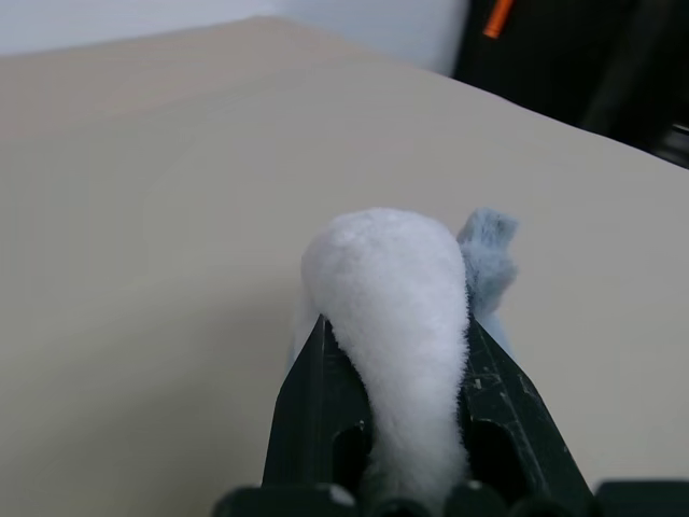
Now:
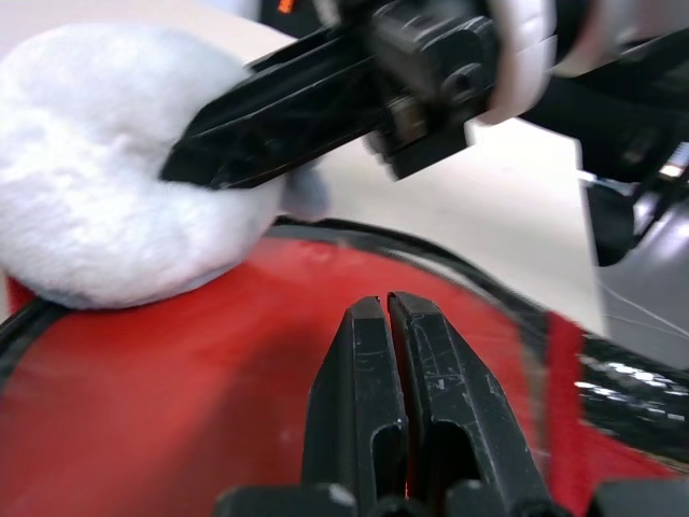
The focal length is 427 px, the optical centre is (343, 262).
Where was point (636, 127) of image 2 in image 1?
out of view
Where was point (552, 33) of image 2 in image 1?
out of view
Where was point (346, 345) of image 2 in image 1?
on the gripper
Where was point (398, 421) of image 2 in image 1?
on the gripper
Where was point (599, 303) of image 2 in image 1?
out of view
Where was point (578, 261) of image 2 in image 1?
out of view
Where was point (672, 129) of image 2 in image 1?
out of view
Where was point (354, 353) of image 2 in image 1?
on the gripper
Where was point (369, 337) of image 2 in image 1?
on the gripper
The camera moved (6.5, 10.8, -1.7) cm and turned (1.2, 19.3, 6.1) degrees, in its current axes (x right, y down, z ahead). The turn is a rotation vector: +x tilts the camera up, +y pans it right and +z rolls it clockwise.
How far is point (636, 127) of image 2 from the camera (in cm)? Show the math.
Same point in image 1: out of view, so can't triangulate
Depth ≈ 92.1 cm
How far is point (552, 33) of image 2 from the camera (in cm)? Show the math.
Same point in image 1: out of view, so can't triangulate
Depth ≈ 11.0 cm
